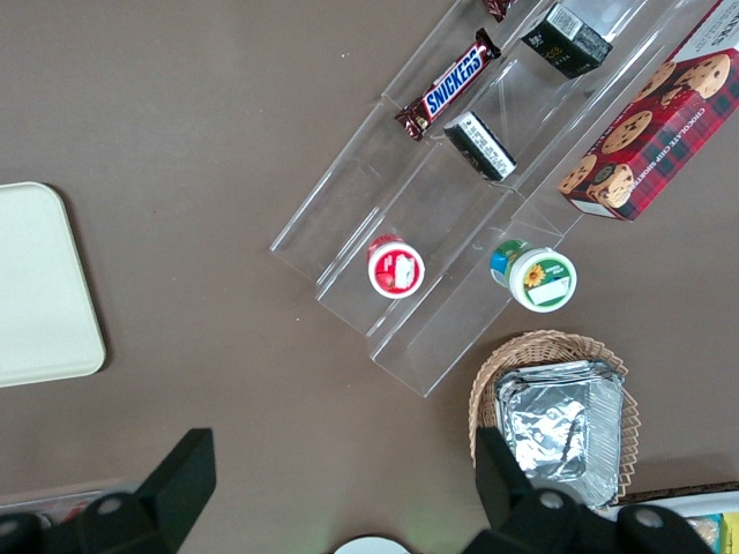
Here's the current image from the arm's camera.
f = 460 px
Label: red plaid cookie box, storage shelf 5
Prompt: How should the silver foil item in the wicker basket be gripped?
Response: Gently, to avoid denting it.

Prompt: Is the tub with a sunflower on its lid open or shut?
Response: The tub is shut.

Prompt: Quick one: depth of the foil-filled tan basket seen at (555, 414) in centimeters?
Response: Roughly 61.3 cm.

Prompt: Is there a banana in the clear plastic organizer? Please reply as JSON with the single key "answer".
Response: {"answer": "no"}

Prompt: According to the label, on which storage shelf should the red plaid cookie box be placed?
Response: It should be placed on shelf 5.

